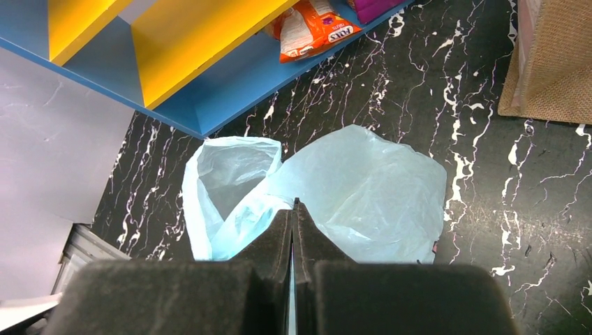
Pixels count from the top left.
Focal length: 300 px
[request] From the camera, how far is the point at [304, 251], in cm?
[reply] 8.7
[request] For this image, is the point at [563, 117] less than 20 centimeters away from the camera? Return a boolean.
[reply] False
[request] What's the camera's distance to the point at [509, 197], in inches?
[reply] 14.1
